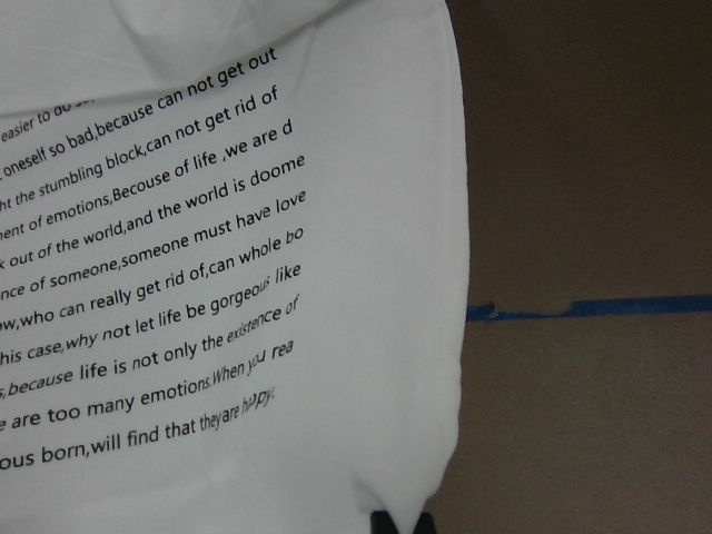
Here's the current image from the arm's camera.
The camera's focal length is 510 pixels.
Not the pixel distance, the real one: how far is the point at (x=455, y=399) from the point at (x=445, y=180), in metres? 0.106 metres
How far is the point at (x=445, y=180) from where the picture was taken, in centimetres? 25.2 centimetres
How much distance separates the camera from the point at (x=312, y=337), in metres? 0.246 metres
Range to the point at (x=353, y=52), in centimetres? 28.7 centimetres
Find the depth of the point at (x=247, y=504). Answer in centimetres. 25.0 centimetres
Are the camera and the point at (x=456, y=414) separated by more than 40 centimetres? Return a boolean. false
